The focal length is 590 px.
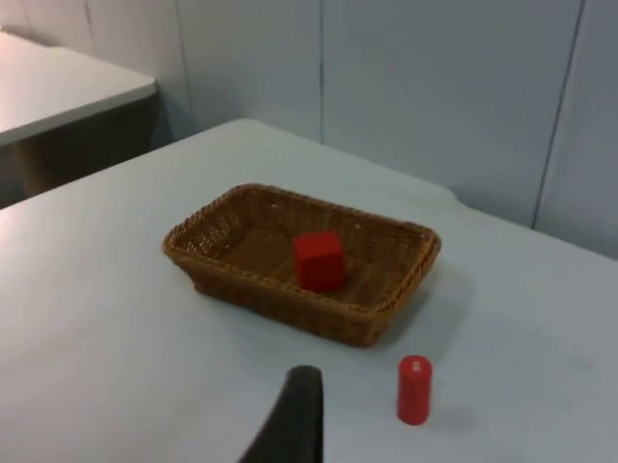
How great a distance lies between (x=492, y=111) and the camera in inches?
31.59

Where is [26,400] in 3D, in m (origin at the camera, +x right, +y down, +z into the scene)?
(-0.271, 0.148, 0.574)

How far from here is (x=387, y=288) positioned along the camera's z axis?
0.678 metres

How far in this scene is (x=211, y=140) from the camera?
1083 millimetres

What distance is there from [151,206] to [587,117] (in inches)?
23.77

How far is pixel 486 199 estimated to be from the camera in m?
0.866

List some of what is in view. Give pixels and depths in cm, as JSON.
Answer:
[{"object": "basket", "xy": [279, 299], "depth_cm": 61.4}]

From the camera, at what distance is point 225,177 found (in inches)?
37.76

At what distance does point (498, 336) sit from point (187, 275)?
1.144 ft

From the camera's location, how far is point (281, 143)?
1065 mm

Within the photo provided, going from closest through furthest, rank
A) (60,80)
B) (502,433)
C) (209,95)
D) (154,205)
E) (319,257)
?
(502,433) < (319,257) < (154,205) < (209,95) < (60,80)

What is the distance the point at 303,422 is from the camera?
91 mm

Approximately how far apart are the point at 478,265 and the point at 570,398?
8.59 inches

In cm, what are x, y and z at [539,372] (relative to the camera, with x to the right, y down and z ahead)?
(22.7, 12.3, 58.3)

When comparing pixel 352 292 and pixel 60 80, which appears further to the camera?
pixel 60 80

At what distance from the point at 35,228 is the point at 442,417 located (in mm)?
620

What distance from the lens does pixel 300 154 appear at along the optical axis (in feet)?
3.345

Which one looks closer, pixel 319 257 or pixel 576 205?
pixel 319 257
